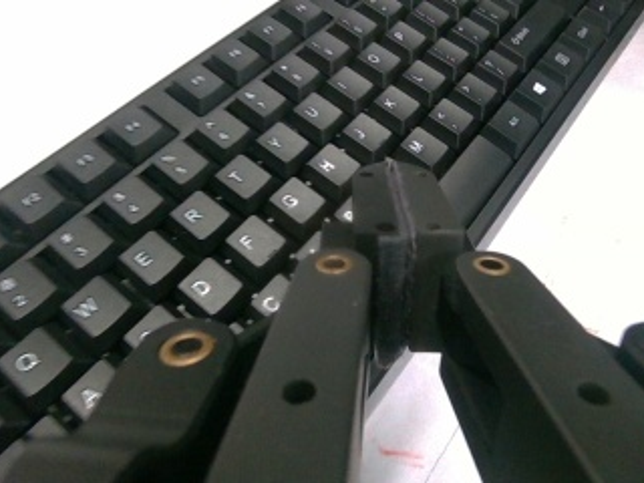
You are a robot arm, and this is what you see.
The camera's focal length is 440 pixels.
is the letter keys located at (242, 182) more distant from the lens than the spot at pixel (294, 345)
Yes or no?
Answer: Yes.
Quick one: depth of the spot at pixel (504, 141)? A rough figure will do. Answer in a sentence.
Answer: In camera coordinates, the spot at pixel (504, 141) has a depth of 159 millimetres.
